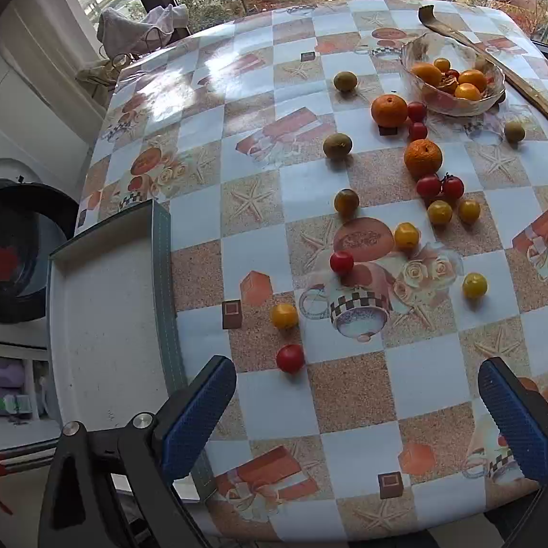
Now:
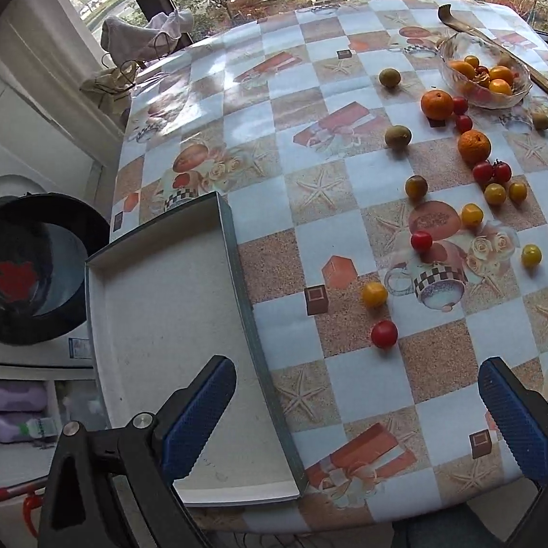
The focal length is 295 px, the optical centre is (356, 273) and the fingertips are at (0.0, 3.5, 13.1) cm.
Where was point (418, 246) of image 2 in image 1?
[339, 267]
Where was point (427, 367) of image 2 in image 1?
[336, 398]
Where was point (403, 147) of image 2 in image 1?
[342, 157]
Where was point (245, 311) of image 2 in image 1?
[163, 320]
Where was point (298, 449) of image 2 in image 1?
[208, 456]
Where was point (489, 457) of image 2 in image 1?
[399, 500]
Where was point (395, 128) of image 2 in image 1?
[333, 136]
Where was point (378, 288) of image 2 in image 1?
[287, 310]
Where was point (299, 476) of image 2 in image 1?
[204, 482]
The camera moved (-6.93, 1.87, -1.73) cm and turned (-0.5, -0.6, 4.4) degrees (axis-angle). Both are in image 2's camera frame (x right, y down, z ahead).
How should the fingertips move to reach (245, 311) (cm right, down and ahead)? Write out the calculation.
Match in image 1: (163, 320)
Lens distortion: too large to triangulate
Depth: about 23.8 cm
Right of the camera: about -9.5 cm
Down from the camera: about 3.3 cm
From the fingertips = (right, down, depth) - fingertips = (-9.5, 3.3, 23.8) - (0.0, 3.5, 13.1) = (-9.5, -0.2, 10.7) cm
Between the fingers? no
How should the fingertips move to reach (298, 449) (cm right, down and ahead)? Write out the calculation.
Match in image 1: (208, 456)
Lens distortion: too large to triangulate
Depth: about 23.2 cm
Right of the camera: about -5.3 cm
Down from the camera: about 16.1 cm
From the fingertips = (right, down, depth) - fingertips = (-5.3, 16.1, 23.2) - (0.0, 3.5, 13.1) = (-5.3, 12.6, 10.1) cm
Between the fingers? no
